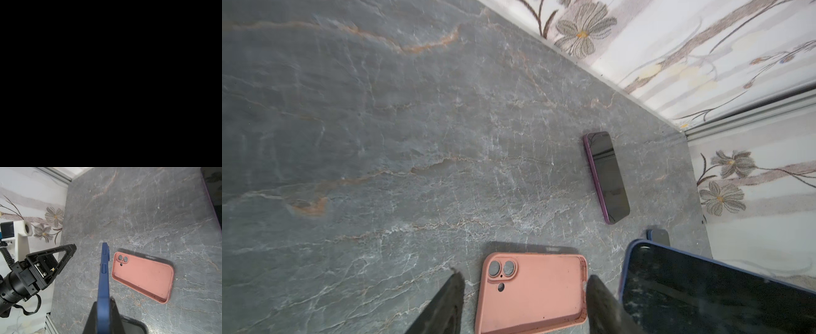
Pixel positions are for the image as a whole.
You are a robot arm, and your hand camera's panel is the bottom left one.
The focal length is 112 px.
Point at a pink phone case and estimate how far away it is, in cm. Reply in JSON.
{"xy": [143, 276], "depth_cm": 25.9}
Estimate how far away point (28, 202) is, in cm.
54.5
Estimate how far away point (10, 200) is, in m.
0.499
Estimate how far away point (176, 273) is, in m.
0.217
